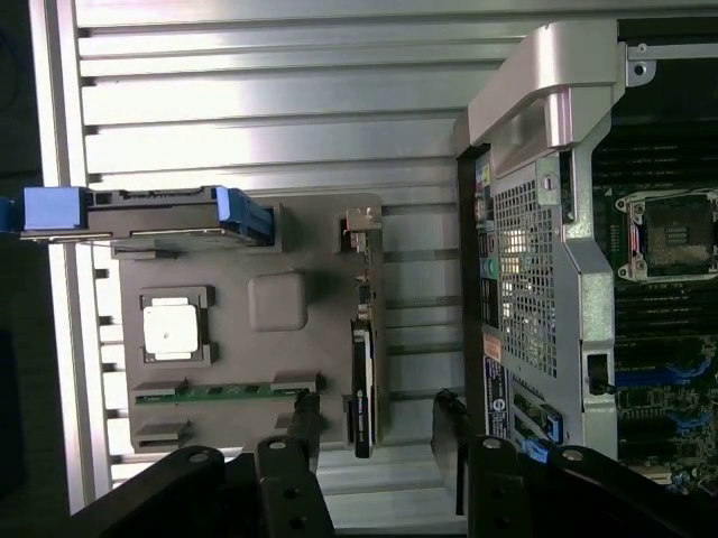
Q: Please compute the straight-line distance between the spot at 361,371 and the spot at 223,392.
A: That's roughly 12.6cm.
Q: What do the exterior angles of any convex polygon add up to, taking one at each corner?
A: They always add up to 360 degrees.
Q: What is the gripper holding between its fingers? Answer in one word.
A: Nothing
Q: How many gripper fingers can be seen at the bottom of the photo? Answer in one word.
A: Two
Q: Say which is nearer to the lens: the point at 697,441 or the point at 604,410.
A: Looks like the point at 604,410.
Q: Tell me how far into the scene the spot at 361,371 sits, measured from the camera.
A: Approximately 29.8cm.
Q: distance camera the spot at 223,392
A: Somewhere near 35.3cm.
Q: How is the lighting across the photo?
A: Uneven, bright metal with dark edges
